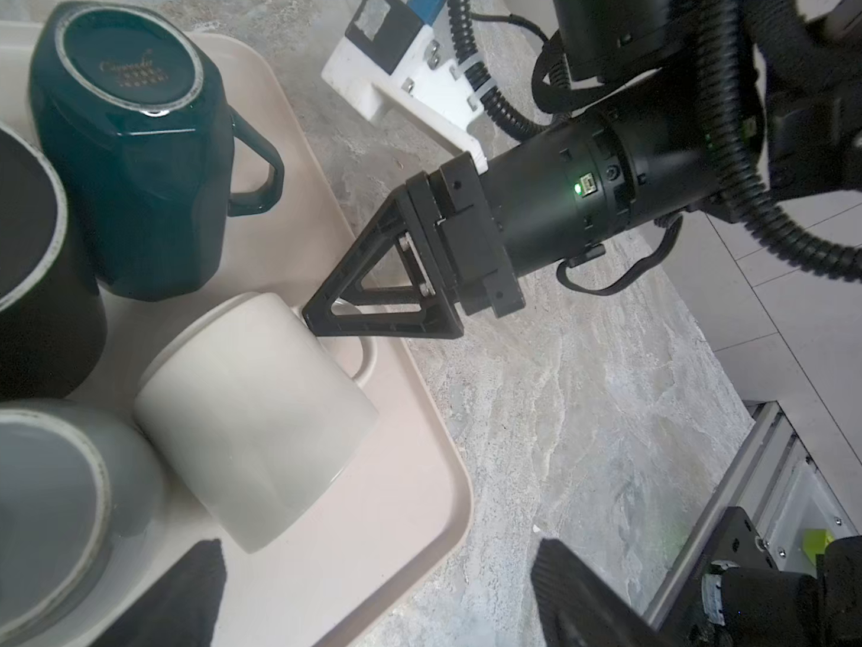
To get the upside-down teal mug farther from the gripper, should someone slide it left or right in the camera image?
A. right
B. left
B. left
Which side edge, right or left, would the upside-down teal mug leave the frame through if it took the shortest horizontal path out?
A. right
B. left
B. left
